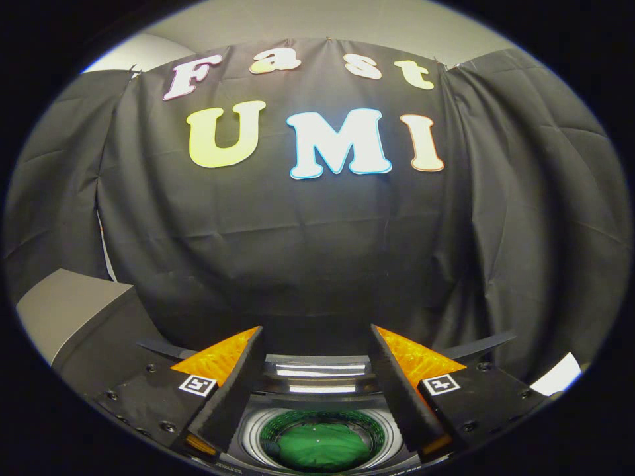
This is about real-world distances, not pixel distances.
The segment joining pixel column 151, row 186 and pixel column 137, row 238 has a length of 26.2 cm.
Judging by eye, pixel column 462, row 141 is 69.9 cm from the camera.
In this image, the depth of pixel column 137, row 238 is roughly 68.7 cm.
